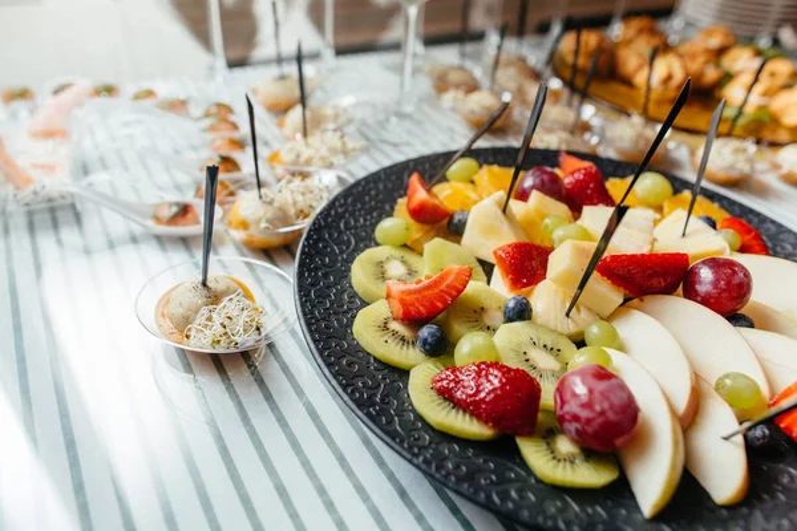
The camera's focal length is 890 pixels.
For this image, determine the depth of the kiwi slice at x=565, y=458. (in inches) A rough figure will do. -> 13
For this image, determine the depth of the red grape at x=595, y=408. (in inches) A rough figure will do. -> 13
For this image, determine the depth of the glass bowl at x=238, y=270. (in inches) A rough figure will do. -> 18
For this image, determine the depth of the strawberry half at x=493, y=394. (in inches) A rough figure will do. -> 14
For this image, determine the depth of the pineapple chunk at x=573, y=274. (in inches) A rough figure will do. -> 16
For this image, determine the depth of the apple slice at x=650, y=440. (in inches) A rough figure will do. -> 13
